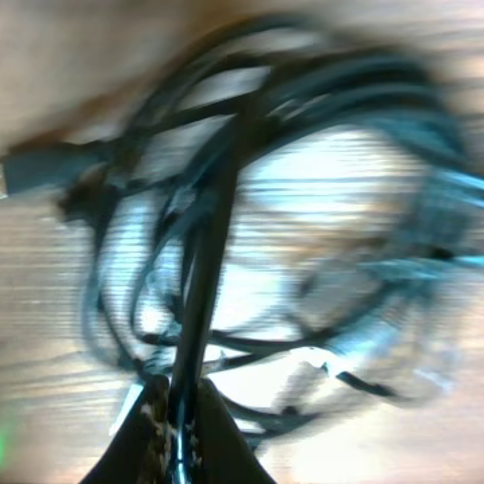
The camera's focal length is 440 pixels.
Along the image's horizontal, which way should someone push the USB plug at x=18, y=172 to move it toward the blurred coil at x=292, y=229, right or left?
right

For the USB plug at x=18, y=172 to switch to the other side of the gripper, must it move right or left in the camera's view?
right

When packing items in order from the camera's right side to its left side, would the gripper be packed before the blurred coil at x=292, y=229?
no

